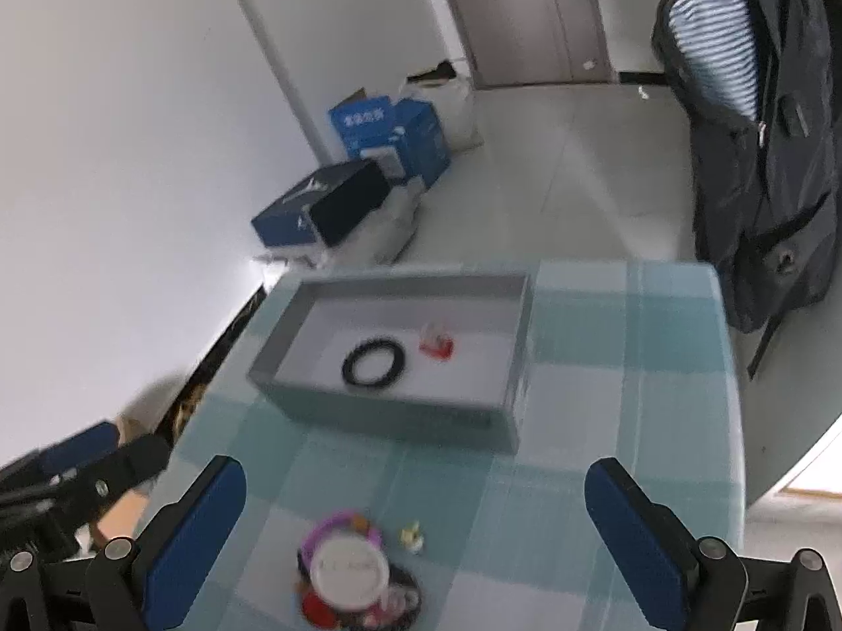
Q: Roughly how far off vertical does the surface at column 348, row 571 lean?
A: 65 deg
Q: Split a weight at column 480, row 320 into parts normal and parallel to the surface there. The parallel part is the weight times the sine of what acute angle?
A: 85 deg
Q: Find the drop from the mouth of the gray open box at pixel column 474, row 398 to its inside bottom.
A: 6.0 centimetres
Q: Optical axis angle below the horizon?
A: 42 deg
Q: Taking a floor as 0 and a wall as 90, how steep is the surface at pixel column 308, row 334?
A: 84 deg
